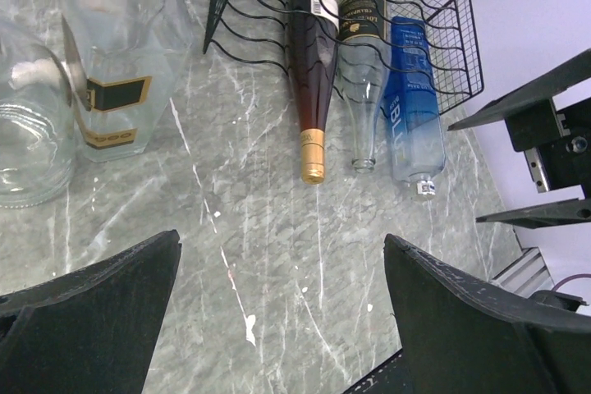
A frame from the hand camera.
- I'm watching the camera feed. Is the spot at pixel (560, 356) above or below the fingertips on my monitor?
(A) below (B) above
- A
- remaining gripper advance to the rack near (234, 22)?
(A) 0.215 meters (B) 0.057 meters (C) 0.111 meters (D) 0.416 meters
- D
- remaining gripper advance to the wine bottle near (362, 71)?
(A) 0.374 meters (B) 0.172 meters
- A
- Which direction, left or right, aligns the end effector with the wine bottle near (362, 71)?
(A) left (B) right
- B
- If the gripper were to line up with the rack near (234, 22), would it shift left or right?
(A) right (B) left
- B
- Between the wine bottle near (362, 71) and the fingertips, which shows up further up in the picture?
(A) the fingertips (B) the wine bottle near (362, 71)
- B
